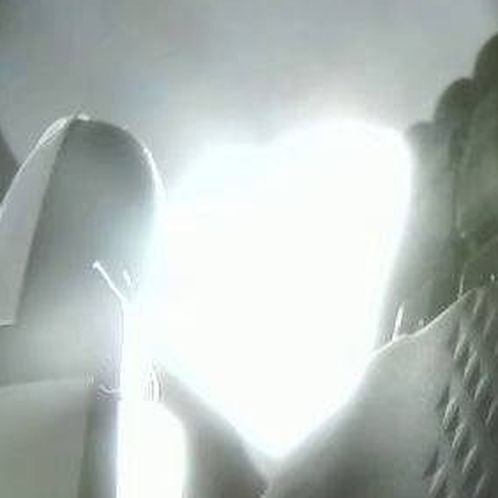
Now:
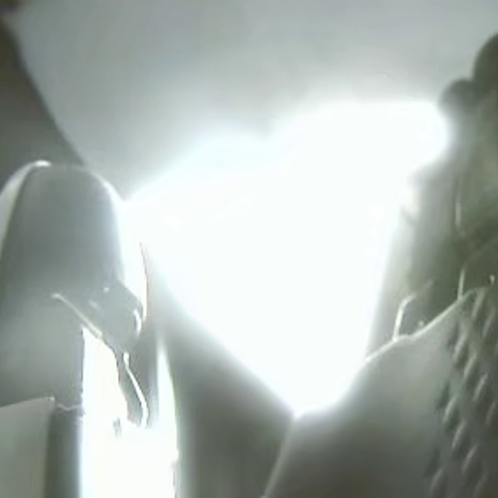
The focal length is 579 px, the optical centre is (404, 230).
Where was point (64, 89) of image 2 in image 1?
[23, 119]
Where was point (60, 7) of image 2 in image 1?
[24, 41]
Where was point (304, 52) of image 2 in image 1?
[266, 87]
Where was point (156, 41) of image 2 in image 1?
[119, 75]
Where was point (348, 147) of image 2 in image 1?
[307, 178]
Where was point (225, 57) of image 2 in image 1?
[188, 91]
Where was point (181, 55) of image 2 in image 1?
[144, 88]
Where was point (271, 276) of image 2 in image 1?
[228, 304]
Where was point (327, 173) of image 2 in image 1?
[286, 203]
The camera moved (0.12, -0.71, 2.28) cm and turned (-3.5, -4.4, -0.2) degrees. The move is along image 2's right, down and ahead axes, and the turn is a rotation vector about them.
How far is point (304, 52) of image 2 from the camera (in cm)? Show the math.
Same point in image 1: (266, 87)
Lens distortion: small
With the camera's turn undone = (266, 87) rotated by (3.5, 4.4, 0.2) degrees = (311, 51)
Disparity in x = 311 - 304 = 7 px, too small to triangulate
Estimated depth: about 43.5 cm
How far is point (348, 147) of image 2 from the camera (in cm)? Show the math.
Same point in image 1: (307, 178)
Lens distortion: small
With the camera's turn undone = (307, 178) rotated by (3.5, 4.4, 0.2) degrees = (352, 143)
Disparity in x = 352 - 348 = 4 px, too small to triangulate
Estimated depth: about 47.0 cm
